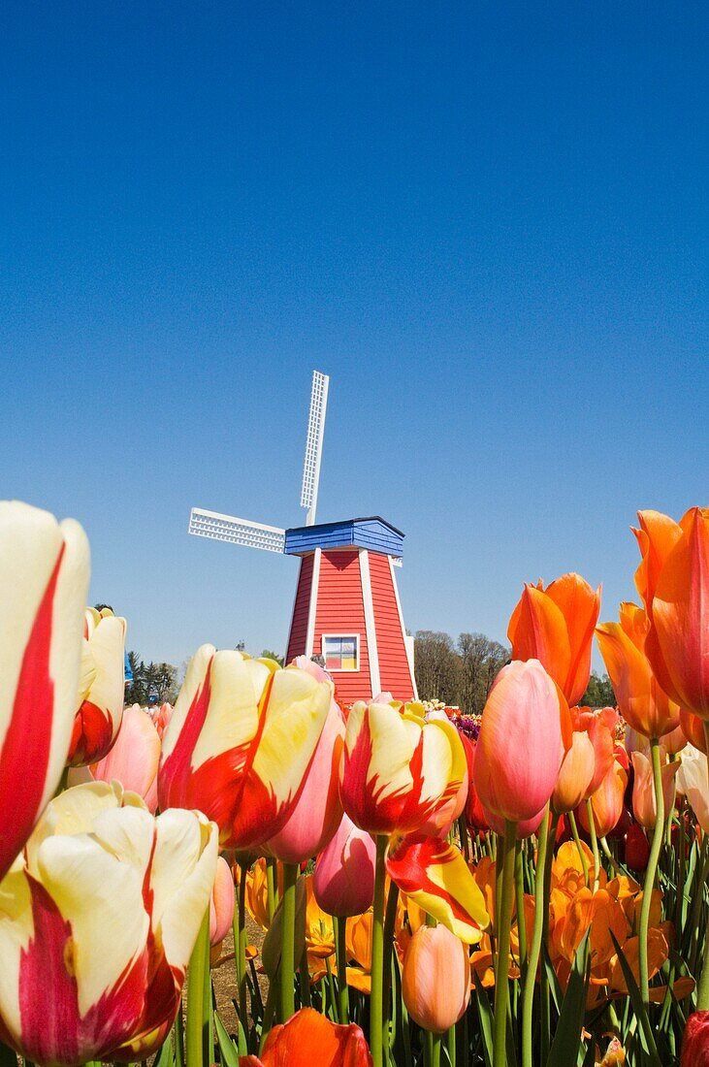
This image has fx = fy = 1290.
relative depth the green tulip stem seen at (651,870) wrt pixel (7,901): 10.8 inches
camera-to-red and white striped tulip seen at (241,743) distance: 18.5 inches
the pink tulip seen at (520,743) depth value: 21.6 inches
viewer distance to pixel (16,700): 13.2 inches
